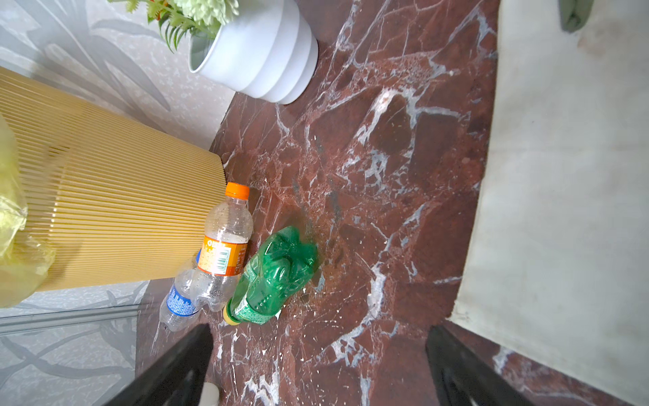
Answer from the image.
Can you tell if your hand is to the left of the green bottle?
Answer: No
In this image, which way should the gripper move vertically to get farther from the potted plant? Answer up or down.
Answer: Down
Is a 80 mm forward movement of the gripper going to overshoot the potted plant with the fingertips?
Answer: No
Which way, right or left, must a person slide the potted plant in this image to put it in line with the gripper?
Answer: Right
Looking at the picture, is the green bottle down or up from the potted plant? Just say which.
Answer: Down
